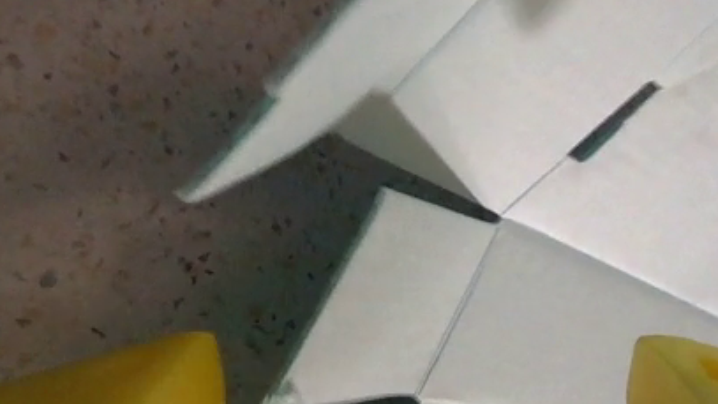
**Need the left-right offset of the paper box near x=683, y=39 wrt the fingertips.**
right 4.4 cm

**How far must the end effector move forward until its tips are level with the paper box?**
~4.5 cm

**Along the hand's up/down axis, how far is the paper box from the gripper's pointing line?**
up 3.1 cm

